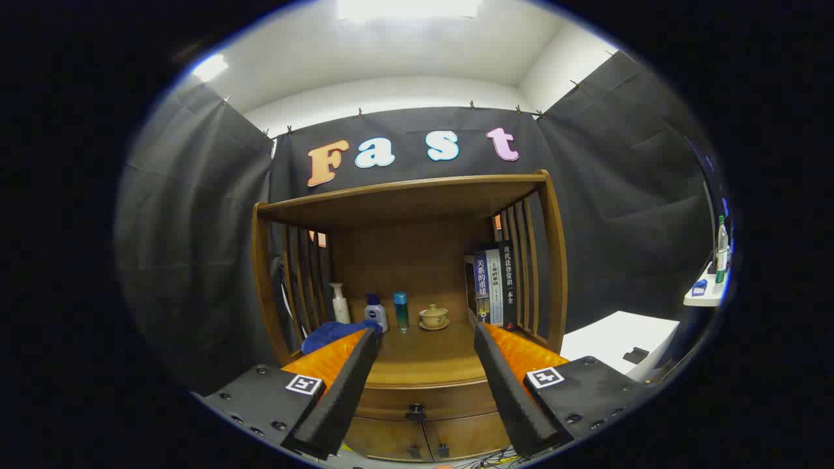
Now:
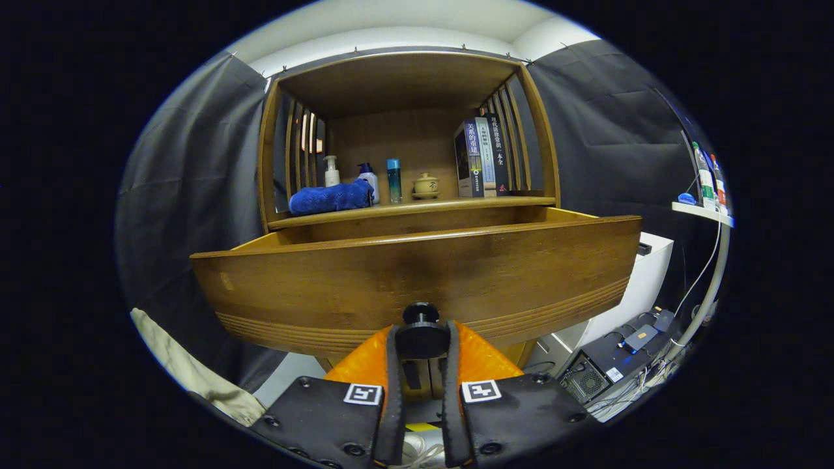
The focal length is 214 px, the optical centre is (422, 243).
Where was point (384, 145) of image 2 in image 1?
[390, 265]
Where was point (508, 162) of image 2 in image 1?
[518, 297]
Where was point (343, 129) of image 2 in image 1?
[346, 245]
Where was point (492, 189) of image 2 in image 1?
[500, 328]
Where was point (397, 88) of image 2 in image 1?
[399, 212]
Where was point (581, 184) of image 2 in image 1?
[595, 265]
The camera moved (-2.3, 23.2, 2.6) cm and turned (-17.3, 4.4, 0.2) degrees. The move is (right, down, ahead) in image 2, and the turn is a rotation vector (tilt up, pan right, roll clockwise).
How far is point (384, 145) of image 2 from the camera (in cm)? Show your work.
Match in image 1: (390, 265)
Lens distortion: too large to triangulate
Depth by eye ≈ 57.0 cm
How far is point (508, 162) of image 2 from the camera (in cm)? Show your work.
Match in image 1: (518, 297)
Lens distortion: too large to triangulate
Depth by eye ≈ 45.3 cm
